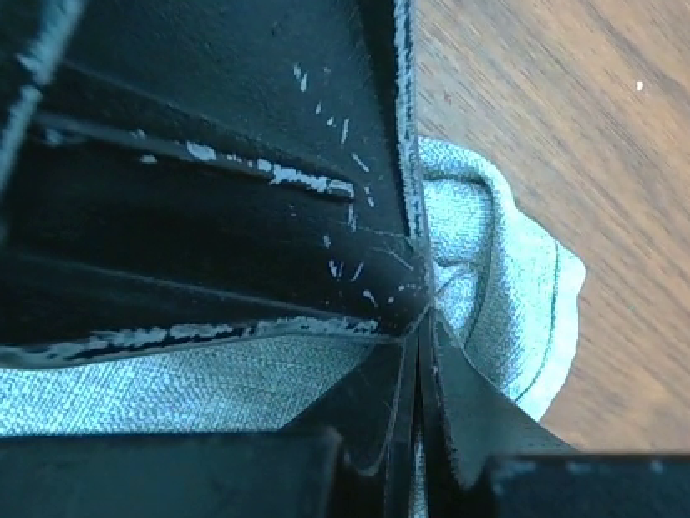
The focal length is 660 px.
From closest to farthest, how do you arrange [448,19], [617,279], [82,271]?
[82,271]
[448,19]
[617,279]

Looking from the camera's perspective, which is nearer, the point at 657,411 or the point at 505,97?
the point at 505,97

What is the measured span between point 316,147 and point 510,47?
8.5 centimetres

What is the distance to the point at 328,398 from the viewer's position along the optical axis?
0.10 meters

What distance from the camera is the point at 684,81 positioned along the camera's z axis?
156 millimetres

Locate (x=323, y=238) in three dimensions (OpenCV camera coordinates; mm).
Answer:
(-3, -3, 91)

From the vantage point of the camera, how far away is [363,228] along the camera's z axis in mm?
94

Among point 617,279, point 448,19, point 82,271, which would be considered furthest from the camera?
point 617,279

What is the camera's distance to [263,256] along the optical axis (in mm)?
87

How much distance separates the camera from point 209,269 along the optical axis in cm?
8.3

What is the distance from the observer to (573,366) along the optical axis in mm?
173

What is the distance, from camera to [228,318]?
85mm

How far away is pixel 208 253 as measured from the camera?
8.1cm

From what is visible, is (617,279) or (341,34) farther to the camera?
(617,279)

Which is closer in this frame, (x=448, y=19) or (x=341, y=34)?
(x=341, y=34)

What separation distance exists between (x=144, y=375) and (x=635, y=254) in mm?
123

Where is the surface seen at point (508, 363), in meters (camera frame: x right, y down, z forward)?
(0.034, 0.022, 0.136)

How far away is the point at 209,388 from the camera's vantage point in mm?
136

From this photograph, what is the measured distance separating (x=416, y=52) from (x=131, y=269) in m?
0.09

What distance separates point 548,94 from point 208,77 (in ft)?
0.34

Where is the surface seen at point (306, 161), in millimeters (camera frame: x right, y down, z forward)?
(-5, -12, 82)

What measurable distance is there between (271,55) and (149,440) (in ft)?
0.15
